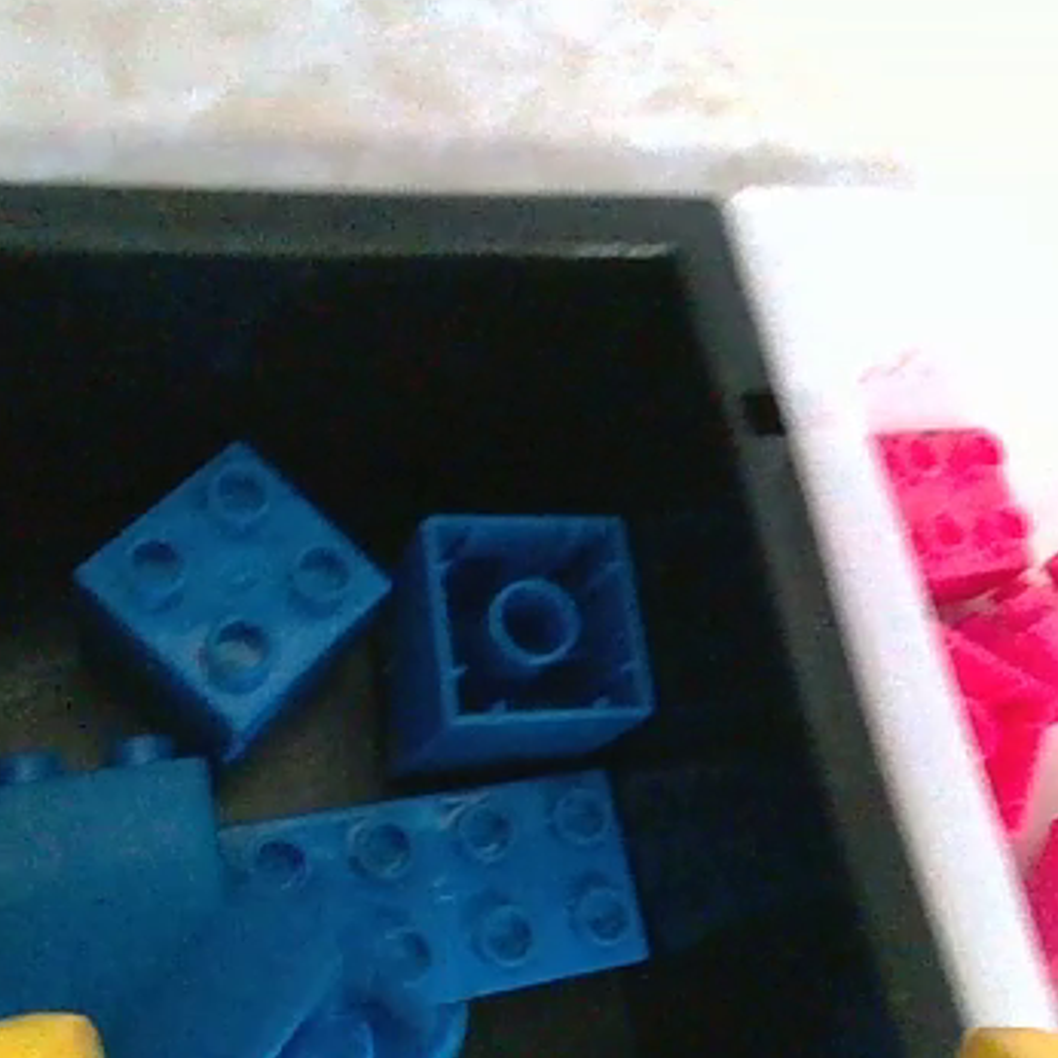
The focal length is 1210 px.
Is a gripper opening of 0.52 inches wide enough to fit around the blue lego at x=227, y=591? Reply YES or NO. NO
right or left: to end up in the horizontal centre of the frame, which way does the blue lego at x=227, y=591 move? Right
